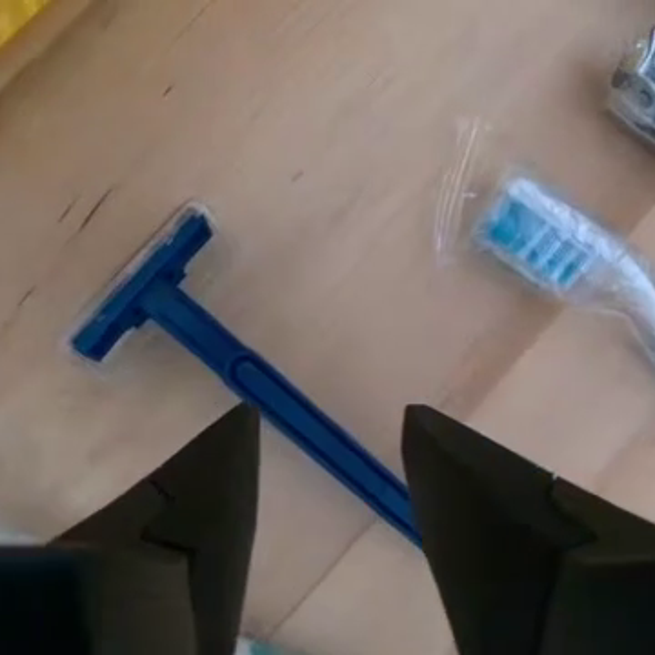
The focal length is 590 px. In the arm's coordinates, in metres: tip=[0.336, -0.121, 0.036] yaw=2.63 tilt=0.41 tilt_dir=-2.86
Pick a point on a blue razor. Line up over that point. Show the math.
Blue razor: at (239, 372)
Where the gripper would land: (288, 407)
Error right in the image: about -0.012 m
Error up in the image: about 0.008 m
Image right, in the arm's axes = (cos(yaw), sin(yaw)) = (cos(2.63), sin(2.63)) = (-0.872, 0.490)
Image up, in the arm's axes = (-sin(yaw), cos(yaw)) = (-0.490, -0.872)
Move = error right * image right + error up * image up = -0.012 * (-0.872, 0.490) + 0.008 * (-0.490, -0.872) = (0.007, -0.013) m
Goal = tip + move = (0.336, -0.121) + (0.007, -0.013) = (0.343, -0.134) m
Distance to move = sqrt(0.007^2 + (-0.013)^2) = 0.015 m
Lined up before moving (within 0.02 m)? 0.015 < 0.02, so yes
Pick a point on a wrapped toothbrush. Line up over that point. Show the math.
Wrapped toothbrush: at (641, 312)
Where the gripper would land: (288, 407)
Error right in the image: about 0.106 m
Error up in the image: about 0.021 m
Image right, in the arm's axes = (cos(yaw), sin(yaw)) = (cos(2.63), sin(2.63)) = (-0.872, 0.490)
Image up, in the arm's axes = (-sin(yaw), cos(yaw)) = (-0.490, -0.872)
Move = error right * image right + error up * image up = 0.106 * (-0.872, 0.490) + 0.021 * (-0.490, -0.872) = (-0.103, 0.034) m
Goal = tip + move = (0.336, -0.121) + (-0.103, 0.034) = (0.233, -0.087) m
Distance to move = sqrt((-0.103)^2 + 0.034^2) = 0.108 m
Lined up before moving (within 0.02 m)? 0.108 >= 0.02, so no
